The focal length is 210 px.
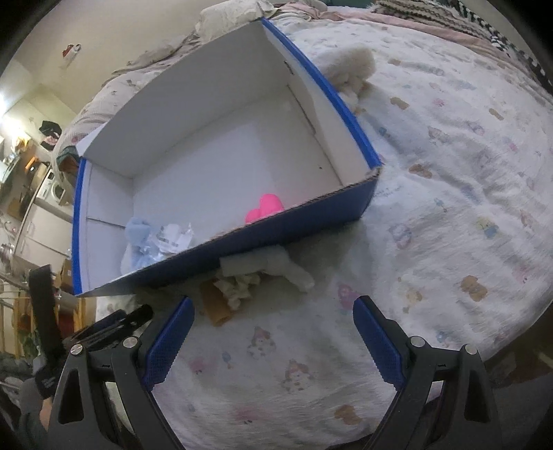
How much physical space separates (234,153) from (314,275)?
0.183 metres

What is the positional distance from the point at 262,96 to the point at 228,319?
0.297 meters

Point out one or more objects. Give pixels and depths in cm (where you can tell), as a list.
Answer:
- cream plush [349, 65]: 19.9 cm
- blue-walled box [311, 211]
- bed [449, 207]: 15.6 cm

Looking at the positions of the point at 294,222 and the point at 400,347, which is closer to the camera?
the point at 400,347

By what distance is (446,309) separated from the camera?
0.438 ft

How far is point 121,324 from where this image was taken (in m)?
0.154

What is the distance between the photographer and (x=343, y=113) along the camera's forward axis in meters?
0.103

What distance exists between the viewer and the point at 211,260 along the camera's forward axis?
173mm

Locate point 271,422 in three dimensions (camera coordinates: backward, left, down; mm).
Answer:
(-147, 3, 173)

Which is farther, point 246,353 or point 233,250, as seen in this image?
point 246,353

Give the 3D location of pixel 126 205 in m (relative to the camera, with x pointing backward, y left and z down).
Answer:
(-0.303, 0.261, -0.060)

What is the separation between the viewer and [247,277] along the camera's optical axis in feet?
0.622

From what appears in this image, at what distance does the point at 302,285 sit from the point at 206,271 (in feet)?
0.362

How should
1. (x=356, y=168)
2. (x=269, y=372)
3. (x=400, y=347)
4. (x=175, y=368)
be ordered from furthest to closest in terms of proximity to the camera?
(x=175, y=368)
(x=269, y=372)
(x=356, y=168)
(x=400, y=347)

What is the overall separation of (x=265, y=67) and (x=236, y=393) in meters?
0.381

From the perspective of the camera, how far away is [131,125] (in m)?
0.223

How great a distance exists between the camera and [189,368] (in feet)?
0.644

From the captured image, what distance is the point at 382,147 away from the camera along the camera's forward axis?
211 millimetres
